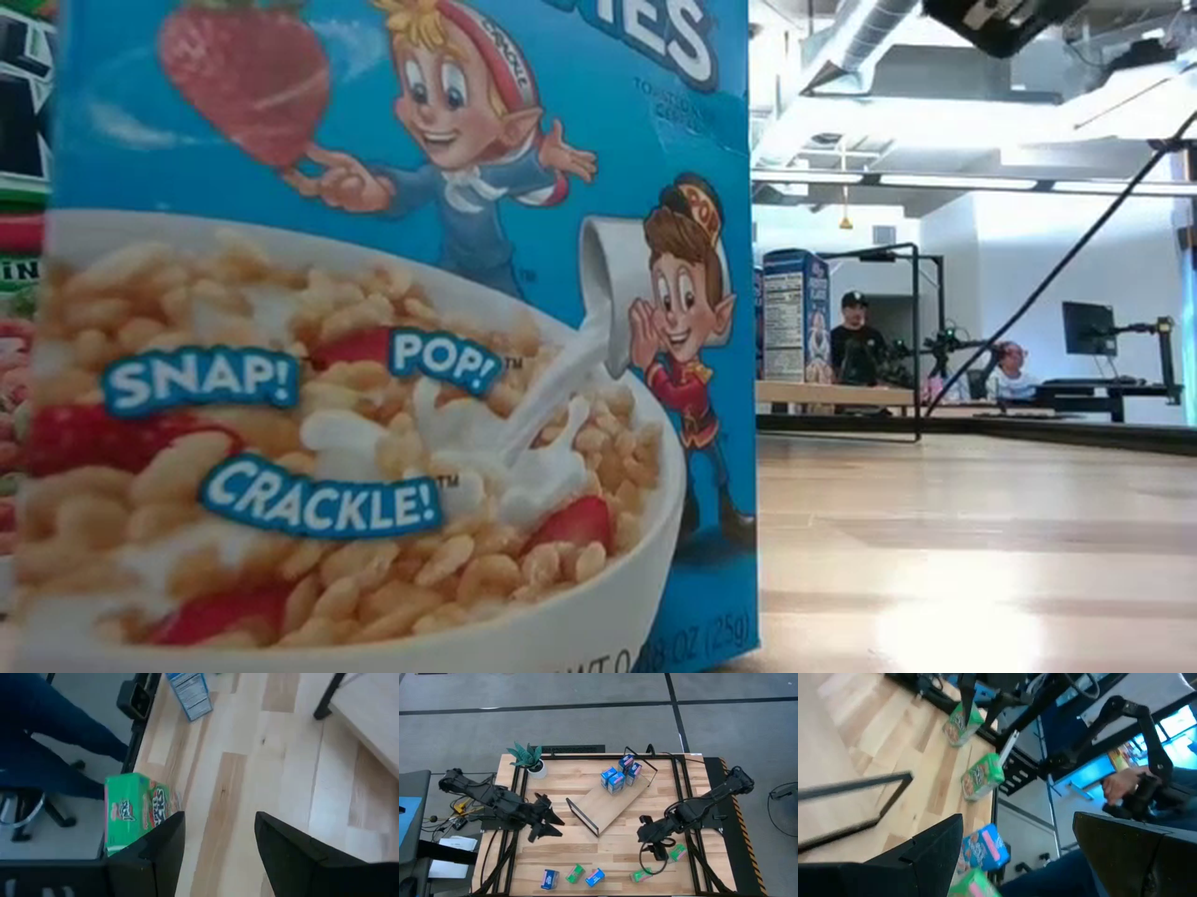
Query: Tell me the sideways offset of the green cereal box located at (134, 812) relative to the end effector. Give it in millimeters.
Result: 72 millimetres left
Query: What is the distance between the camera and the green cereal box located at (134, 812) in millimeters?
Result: approximately 186 millimetres
